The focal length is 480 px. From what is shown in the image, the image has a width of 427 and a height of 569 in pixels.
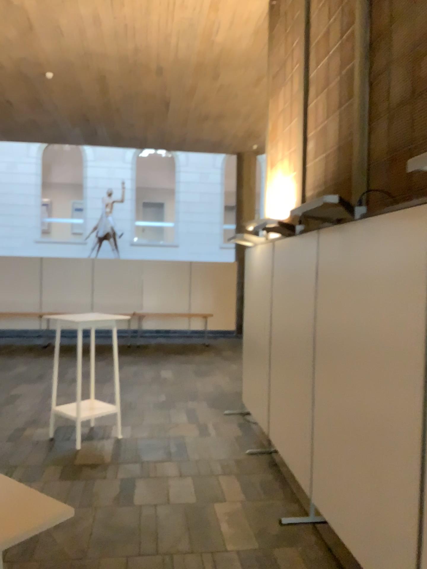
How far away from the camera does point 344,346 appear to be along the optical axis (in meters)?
2.70

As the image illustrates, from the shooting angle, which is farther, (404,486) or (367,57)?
(367,57)

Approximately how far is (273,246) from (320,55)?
1601 mm

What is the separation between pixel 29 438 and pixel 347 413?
3087 mm

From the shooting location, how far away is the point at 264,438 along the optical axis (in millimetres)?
4531

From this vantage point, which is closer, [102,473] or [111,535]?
[111,535]

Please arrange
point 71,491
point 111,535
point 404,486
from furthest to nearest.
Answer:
point 71,491 → point 111,535 → point 404,486

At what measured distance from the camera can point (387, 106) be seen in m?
2.80

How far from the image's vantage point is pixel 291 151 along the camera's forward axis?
464cm

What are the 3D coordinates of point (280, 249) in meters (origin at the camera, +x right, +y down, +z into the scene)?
(0.57, -0.25, 4.06)

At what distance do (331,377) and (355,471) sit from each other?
552 millimetres

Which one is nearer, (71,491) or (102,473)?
(71,491)

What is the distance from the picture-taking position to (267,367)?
4.41m

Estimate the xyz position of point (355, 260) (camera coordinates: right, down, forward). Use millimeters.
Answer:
(781, -99, 2609)

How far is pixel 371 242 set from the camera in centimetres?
244

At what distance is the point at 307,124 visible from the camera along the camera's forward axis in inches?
163

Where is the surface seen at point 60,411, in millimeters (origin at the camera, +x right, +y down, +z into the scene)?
(-1467, 1279, 4602)

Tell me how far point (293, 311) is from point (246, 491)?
137 centimetres

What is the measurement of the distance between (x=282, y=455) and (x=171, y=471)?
91 cm

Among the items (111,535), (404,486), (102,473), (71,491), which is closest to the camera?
(404,486)

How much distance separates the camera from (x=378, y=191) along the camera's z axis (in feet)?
9.43

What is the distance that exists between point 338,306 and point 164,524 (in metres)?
1.76

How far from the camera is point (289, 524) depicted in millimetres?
3066
